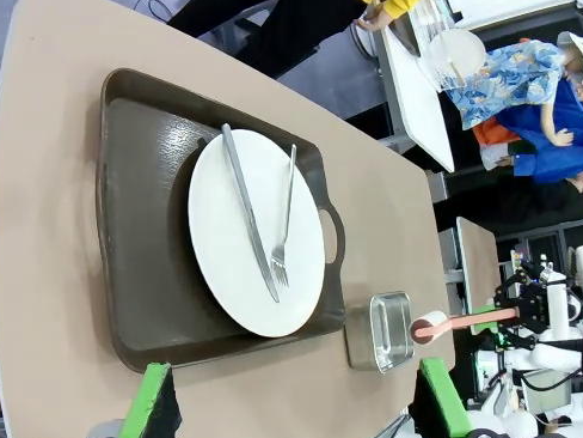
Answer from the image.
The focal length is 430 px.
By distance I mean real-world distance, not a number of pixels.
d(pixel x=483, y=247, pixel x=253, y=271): 233.0 centimeters
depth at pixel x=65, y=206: 33.8 centimeters
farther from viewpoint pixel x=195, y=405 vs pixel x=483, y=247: pixel x=483, y=247
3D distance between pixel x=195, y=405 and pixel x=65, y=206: 22.9 centimeters
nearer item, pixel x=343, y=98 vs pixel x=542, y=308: pixel x=542, y=308
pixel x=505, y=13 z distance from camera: 375.9 centimeters
